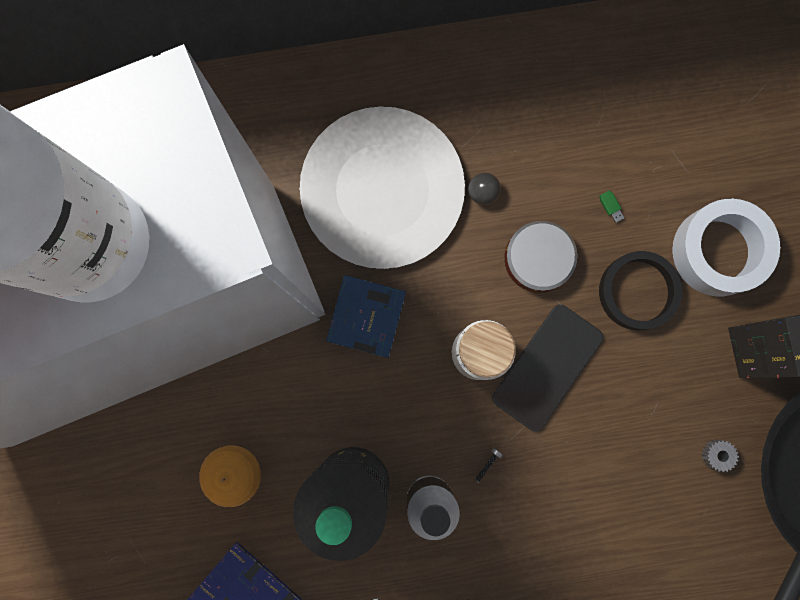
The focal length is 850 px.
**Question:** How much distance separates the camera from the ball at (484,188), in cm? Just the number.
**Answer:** 102.0

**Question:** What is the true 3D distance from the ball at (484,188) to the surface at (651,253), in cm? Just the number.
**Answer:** 21.9

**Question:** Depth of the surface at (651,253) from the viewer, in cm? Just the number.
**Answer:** 102.8

